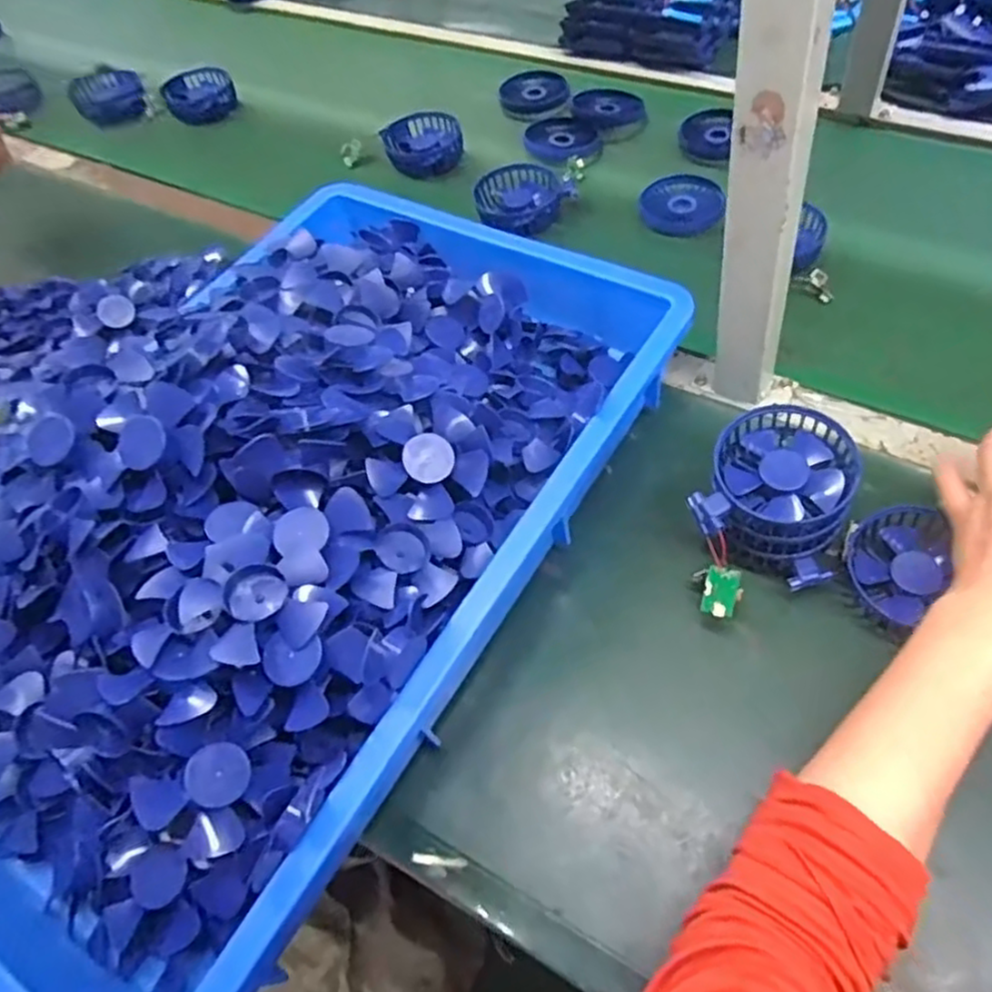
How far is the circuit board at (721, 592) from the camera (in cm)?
46.3
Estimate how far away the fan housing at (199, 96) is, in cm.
91.3
